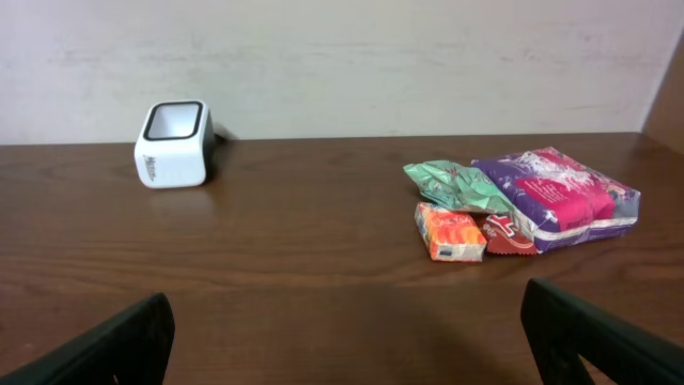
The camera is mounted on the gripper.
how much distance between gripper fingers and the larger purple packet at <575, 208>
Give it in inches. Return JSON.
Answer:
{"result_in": 13.0}
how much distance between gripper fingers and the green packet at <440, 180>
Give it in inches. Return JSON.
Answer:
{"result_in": 12.6}
